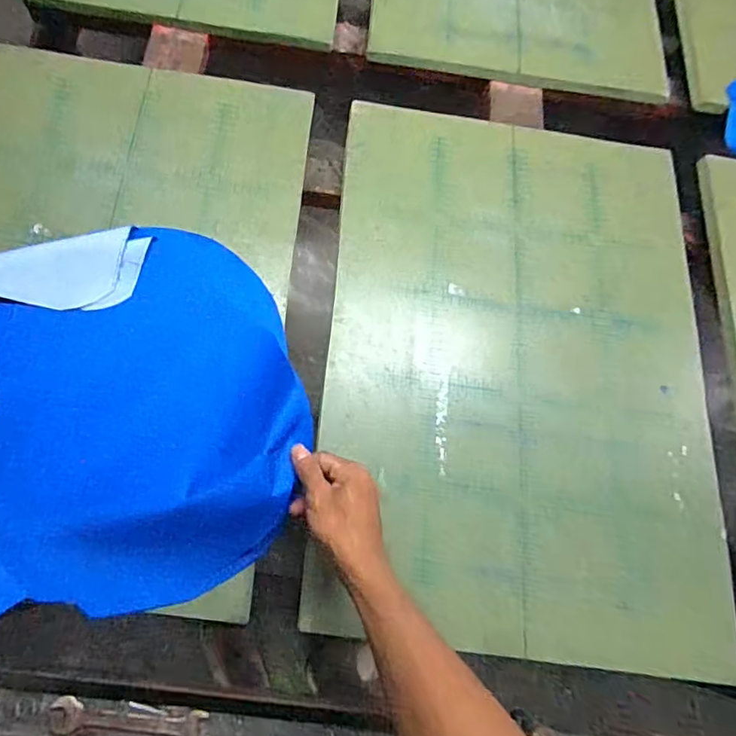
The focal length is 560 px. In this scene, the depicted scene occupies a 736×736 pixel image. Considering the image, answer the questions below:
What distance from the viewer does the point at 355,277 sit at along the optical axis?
2.170 feet

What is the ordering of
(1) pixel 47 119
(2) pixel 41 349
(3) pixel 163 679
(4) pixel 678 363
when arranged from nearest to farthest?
(3) pixel 163 679, (2) pixel 41 349, (1) pixel 47 119, (4) pixel 678 363

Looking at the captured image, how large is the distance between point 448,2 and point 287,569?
82.6 cm

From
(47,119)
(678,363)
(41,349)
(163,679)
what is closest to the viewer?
(163,679)

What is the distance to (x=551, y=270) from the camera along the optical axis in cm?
73.0

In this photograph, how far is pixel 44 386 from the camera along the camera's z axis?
0.57 m

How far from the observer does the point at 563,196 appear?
0.77 m

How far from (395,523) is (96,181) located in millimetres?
526

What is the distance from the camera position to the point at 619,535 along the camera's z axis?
2.167 feet

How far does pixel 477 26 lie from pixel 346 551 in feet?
2.54

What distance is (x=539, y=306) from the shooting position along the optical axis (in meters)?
0.71

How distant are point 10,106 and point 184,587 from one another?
1.988 feet

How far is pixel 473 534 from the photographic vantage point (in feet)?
2.03

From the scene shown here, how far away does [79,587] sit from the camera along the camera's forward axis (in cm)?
51.7

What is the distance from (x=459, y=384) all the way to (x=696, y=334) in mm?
306

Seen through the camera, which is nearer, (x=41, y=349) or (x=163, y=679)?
(x=163, y=679)

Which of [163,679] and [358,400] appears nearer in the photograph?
[163,679]

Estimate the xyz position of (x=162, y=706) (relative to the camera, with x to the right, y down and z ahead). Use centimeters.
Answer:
(-19.1, 30.9, 51.5)

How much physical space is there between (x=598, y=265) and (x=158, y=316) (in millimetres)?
550

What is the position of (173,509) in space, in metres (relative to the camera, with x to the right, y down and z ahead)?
(-0.202, 0.145, 0.565)

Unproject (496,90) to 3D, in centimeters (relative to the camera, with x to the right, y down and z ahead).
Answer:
(18.0, -39.9, 81.1)

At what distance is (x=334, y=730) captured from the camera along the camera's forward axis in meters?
0.54

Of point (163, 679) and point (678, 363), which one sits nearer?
point (163, 679)
